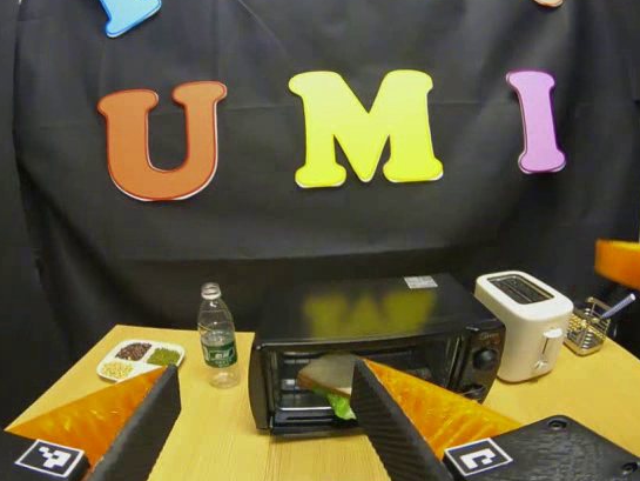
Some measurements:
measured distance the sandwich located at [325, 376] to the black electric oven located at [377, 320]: 115 millimeters
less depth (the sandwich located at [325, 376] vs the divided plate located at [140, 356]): The sandwich
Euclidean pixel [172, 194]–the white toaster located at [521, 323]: 721 millimeters
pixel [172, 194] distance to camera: 751 millimeters
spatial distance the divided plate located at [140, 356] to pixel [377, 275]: 523 millimeters
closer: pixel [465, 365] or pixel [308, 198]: Pixel [465, 365]
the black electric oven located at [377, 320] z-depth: 463 millimeters
